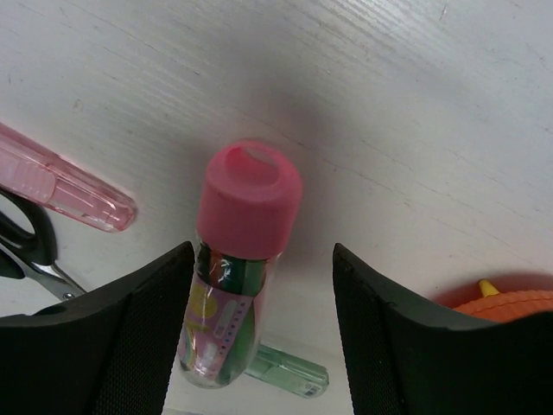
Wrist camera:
Relative to my fingertips, how far to the side is the black-handled scissors?
left: 5.2 in

How far apart sideways are the gripper tips and the pink-capped glue tube at (35,173), and in what direction?
left: 4.1 in

What's the remaining forward stroke to the black-handled scissors?
about 0.6 in

